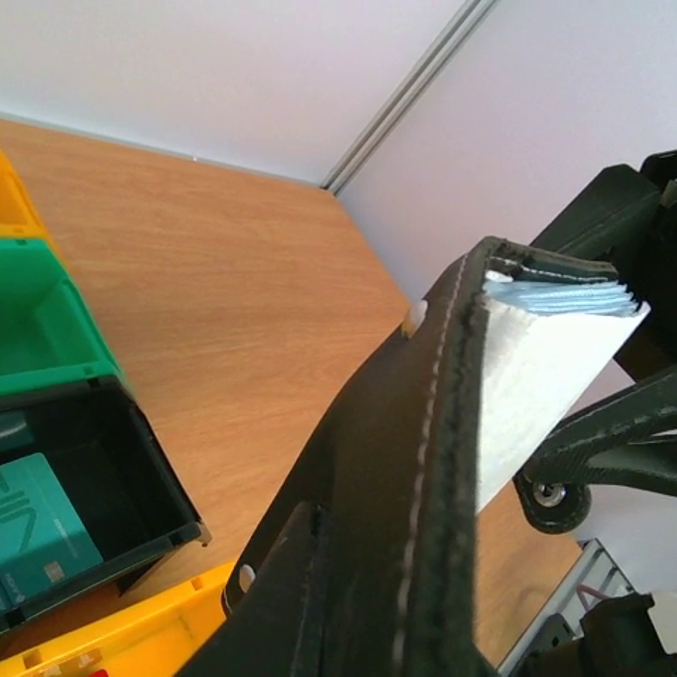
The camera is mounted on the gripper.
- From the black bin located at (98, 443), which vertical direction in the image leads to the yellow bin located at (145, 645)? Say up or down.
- Down.
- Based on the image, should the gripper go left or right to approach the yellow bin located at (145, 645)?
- Left.
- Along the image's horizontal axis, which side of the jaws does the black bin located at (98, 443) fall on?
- Left.
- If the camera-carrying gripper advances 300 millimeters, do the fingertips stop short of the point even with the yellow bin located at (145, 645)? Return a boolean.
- False
